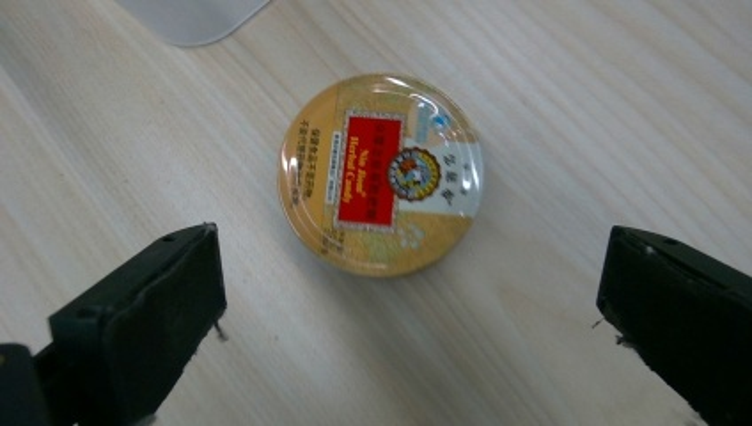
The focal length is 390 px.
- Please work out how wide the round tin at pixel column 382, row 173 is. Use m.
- 0.071 meters.
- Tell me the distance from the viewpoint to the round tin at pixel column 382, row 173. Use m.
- 0.135 meters.
